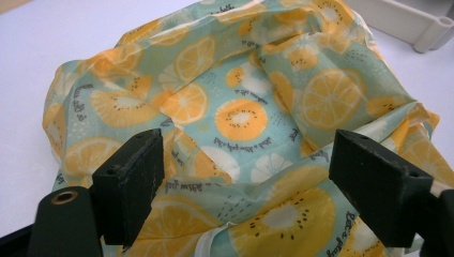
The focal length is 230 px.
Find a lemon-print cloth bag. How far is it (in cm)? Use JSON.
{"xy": [246, 75], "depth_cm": 24.0}
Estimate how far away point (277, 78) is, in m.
0.214
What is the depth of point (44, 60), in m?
0.249
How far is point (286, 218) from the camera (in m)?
0.103
